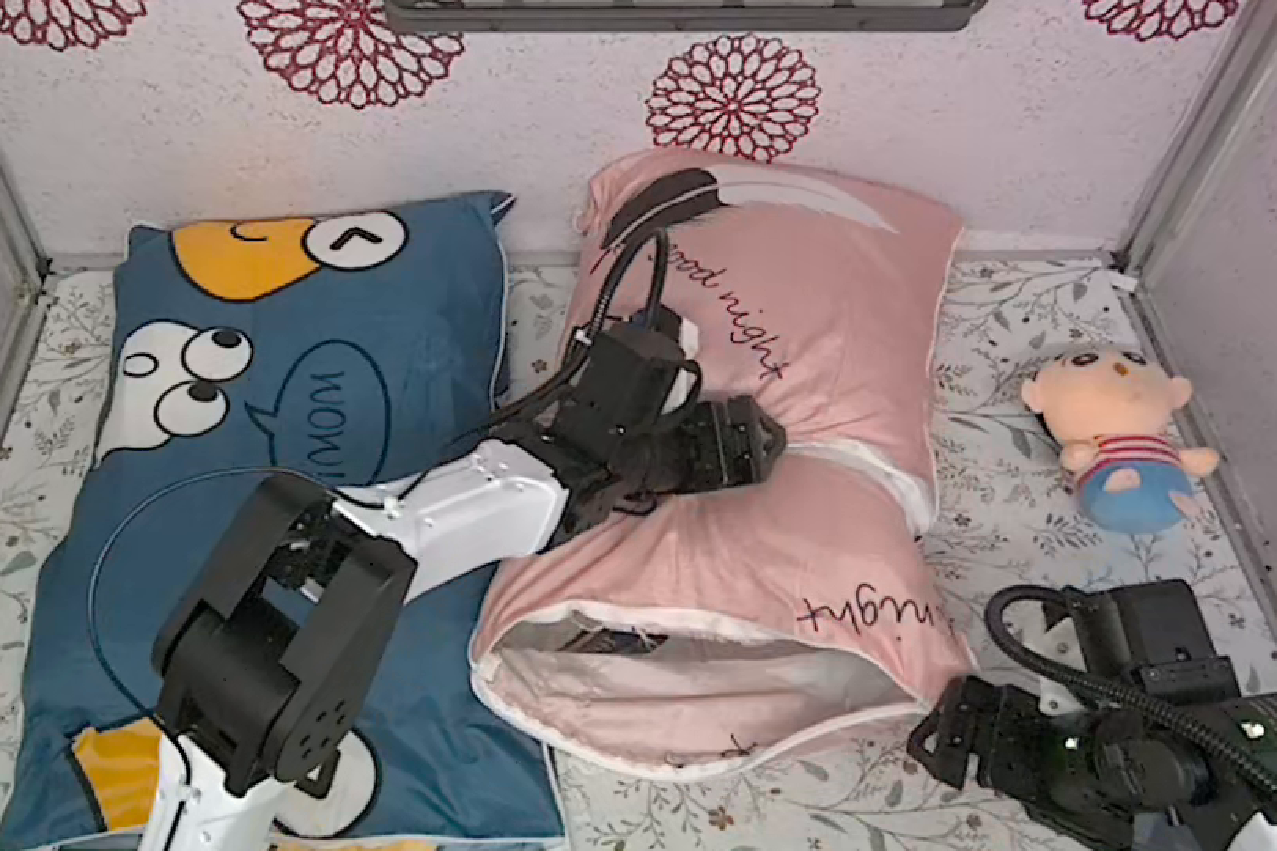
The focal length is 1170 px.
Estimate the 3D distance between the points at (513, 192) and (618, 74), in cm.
17.4
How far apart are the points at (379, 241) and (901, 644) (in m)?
0.602
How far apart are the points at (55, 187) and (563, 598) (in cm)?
72.2
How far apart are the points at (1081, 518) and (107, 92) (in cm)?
98.0
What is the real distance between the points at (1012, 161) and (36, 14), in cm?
96.0
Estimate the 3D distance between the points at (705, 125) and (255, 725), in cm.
80.6
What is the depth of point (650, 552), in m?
0.882
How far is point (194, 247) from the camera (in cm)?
113.6
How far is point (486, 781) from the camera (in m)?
0.871
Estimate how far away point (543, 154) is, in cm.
119.5
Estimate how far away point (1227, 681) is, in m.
0.612
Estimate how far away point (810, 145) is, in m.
1.190
